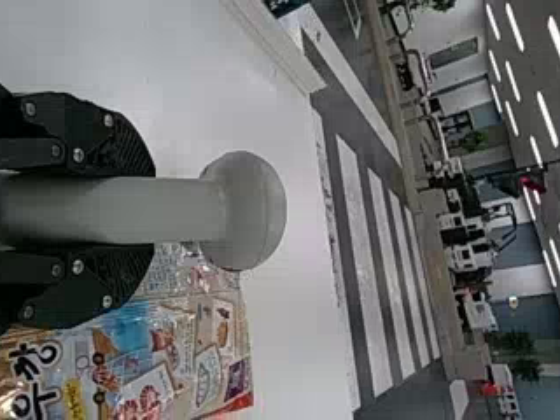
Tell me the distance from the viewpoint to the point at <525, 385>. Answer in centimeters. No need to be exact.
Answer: 1239 cm
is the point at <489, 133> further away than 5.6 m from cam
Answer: Yep
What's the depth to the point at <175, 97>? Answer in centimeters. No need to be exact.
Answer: 39 cm
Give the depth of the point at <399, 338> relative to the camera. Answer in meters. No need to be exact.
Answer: 3.88 m
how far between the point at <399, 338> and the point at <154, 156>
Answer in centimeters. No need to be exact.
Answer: 402 cm
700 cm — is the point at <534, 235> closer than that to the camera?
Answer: Nope
